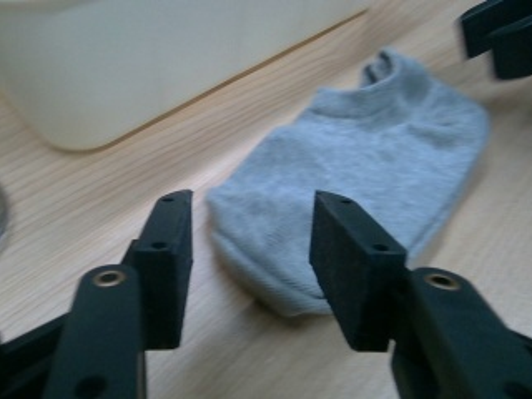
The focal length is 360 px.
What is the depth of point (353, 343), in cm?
7.7
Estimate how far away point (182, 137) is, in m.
0.19
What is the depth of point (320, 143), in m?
0.17
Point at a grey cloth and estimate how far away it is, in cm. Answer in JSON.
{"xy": [379, 145], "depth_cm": 16.9}
